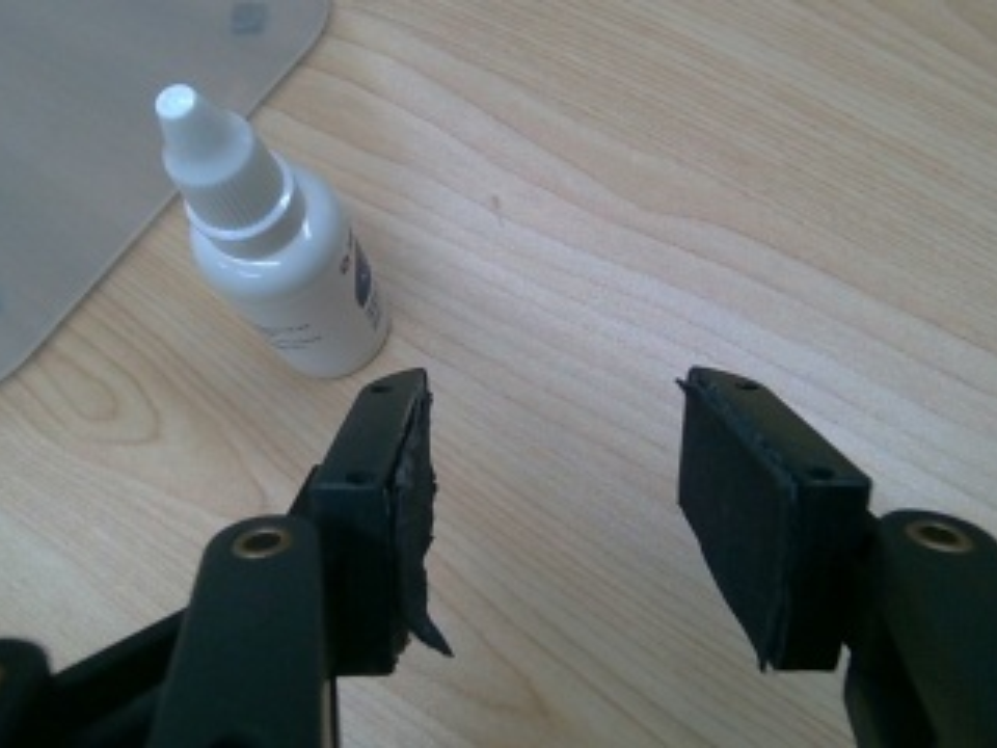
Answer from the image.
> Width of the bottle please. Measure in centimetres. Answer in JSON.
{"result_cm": 3.0}
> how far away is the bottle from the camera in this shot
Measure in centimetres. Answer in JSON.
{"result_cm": 12.7}
